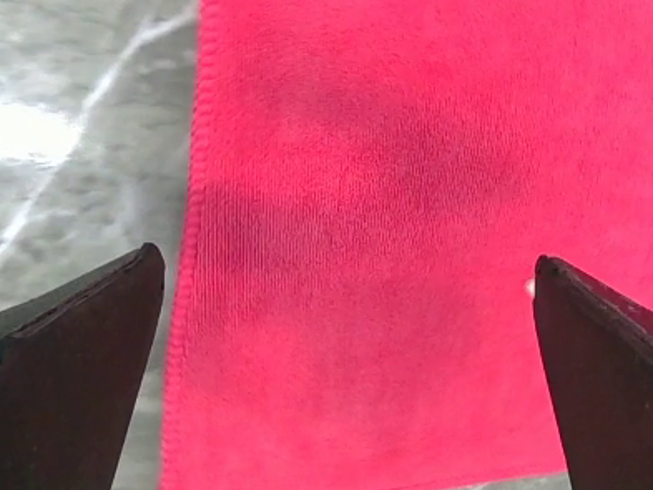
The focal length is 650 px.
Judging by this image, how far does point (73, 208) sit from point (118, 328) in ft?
0.298

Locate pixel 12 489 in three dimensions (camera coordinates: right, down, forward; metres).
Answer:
(-0.043, 0.034, 0.096)

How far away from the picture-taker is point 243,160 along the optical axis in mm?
210

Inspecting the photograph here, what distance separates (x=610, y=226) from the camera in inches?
9.77

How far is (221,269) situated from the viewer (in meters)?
0.222

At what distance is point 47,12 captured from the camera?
0.184 meters

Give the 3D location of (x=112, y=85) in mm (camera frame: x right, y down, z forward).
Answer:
(-64, -48, 195)

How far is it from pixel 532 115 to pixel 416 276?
0.234ft

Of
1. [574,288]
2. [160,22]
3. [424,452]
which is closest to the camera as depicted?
[574,288]

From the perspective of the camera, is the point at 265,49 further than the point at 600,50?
No

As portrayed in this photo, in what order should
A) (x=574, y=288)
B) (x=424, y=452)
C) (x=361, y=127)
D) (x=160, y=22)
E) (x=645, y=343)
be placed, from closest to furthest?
(x=645, y=343) < (x=574, y=288) < (x=160, y=22) < (x=361, y=127) < (x=424, y=452)

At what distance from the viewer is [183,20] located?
0.631 feet

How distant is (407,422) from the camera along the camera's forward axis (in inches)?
10.45

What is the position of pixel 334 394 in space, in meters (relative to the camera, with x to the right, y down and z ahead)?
(0.004, 0.056, 0.252)

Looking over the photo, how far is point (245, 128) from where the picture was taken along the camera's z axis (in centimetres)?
20.6

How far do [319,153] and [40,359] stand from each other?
12.8 centimetres

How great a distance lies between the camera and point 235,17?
0.633 feet

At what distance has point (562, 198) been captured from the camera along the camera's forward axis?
238 mm

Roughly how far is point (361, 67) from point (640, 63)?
10.5 centimetres

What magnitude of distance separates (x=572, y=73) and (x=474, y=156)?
0.046 metres

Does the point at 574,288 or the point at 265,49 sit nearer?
the point at 574,288

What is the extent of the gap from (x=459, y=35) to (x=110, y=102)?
11.2cm

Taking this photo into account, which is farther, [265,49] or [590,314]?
[265,49]
